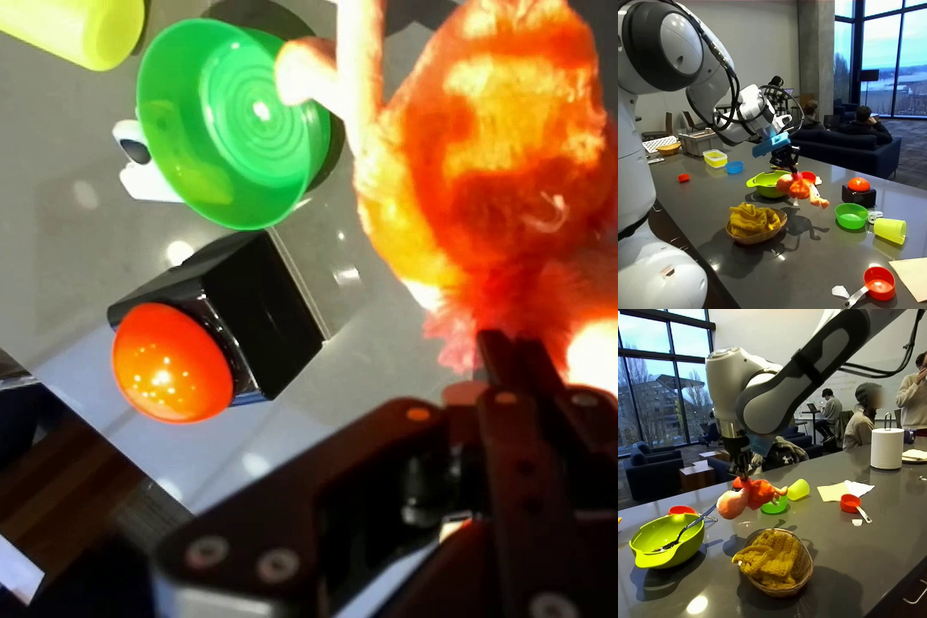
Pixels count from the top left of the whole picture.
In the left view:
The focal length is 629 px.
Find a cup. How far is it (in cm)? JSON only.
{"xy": [205, 94], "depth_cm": 40.1}
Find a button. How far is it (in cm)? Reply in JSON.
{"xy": [184, 356], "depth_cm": 38.7}
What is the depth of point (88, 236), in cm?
53.0
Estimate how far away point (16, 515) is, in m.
2.174
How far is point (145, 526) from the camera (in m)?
2.469
